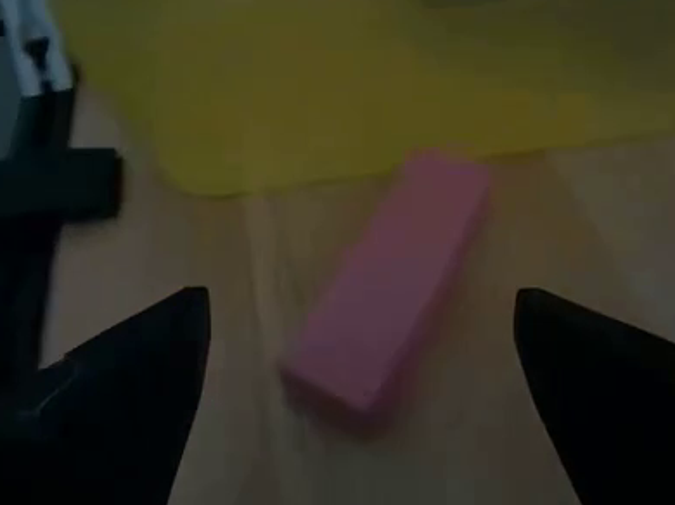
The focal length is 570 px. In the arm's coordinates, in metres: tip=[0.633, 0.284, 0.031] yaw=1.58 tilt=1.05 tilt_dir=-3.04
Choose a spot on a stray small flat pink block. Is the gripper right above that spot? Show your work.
Stray small flat pink block: at (386, 279)
Going straight down, the gripper lands at: (375, 356)
Offset right in the image ≈ 0.004 m
Offset up in the image ≈ 0.020 m
Image right, in the arm's axes = (cos(yaw), sin(yaw)) = (cos(1.58), sin(1.58)) = (-0.009, 1.000)
Image up, in the arm's axes = (-sin(yaw), cos(yaw)) = (-1.000, -0.009)
Move = offset right * image right + offset up * image up = 0.004 * (-0.009, 1.000) + 0.020 * (-1.000, -0.009) = (-0.020, 0.004) m
Target = tip + move = (0.633, 0.284) + (-0.020, 0.004) = (0.613, 0.288) m
Distance to move = sqrt((-0.020)^2 + 0.004^2) = 0.02040 m
Lined up (within 0.02 m)? 0.02040 >= 0.02, so no
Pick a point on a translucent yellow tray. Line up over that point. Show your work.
Translucent yellow tray: at (449, 54)
Going straight down, the gripper lands at: (375, 356)
Offset right in the image ≈ 0.026 m
Offset up in the image ≈ 0.065 m
Image right, in the arm's axes = (cos(yaw), sin(yaw)) = (cos(1.58), sin(1.58)) = (-0.009, 1.000)
Image up, in the arm's axes = (-sin(yaw), cos(yaw)) = (-1.000, -0.009)
Move = offset right * image right + offset up * image up = 0.026 * (-0.009, 1.000) + 0.065 * (-1.000, -0.009) = (-0.065, 0.025) m
Target = tip + move = (0.633, 0.284) + (-0.065, 0.025) = (0.568, 0.309) m
Distance to move = sqrt((-0.065)^2 + 0.025^2) = 0.070 m
Lined up before moving (within 0.02 m)? 0.070 >= 0.02, so no
